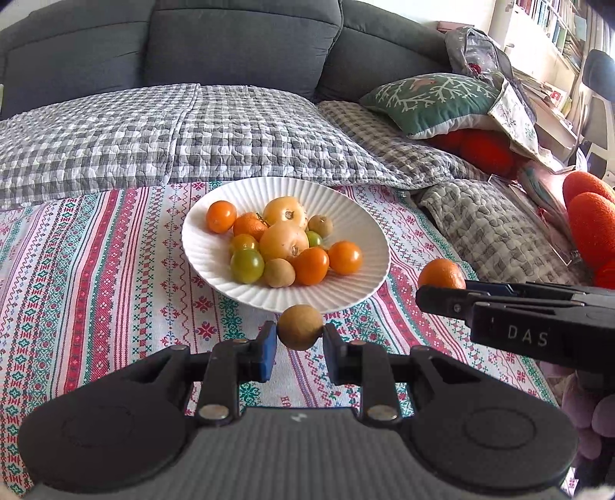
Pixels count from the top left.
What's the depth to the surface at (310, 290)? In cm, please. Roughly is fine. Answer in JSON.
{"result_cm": 26}
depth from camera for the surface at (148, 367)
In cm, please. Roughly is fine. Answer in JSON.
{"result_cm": 8}
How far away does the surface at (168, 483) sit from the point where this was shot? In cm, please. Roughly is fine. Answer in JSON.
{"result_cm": 4}
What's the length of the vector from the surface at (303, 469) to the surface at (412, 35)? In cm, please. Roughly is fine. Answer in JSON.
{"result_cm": 117}
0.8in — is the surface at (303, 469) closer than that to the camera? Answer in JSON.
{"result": false}
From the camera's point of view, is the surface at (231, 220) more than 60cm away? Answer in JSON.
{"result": false}
